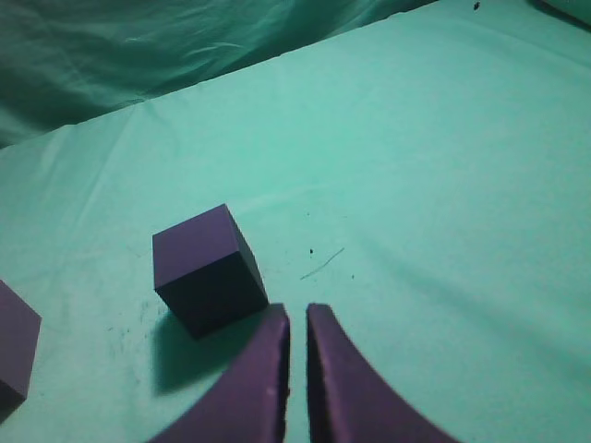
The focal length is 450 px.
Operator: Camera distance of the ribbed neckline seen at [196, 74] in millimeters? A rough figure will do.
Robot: No ribbed neckline in view, so I can't say.
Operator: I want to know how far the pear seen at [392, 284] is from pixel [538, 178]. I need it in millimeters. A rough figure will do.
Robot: I can't spot any pear.
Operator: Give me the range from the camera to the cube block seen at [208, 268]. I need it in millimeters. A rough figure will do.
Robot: ~267 mm.
